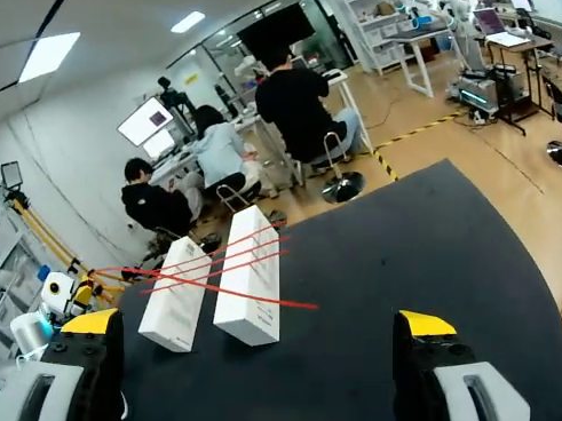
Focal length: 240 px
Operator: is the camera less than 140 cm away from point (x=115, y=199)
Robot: No.
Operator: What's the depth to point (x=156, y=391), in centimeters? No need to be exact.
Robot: 38 cm.
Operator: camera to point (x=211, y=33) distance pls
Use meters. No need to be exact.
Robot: 4.41 m.
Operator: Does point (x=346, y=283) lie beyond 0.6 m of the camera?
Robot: No.
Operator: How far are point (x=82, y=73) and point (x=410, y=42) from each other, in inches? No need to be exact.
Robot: 169 in.
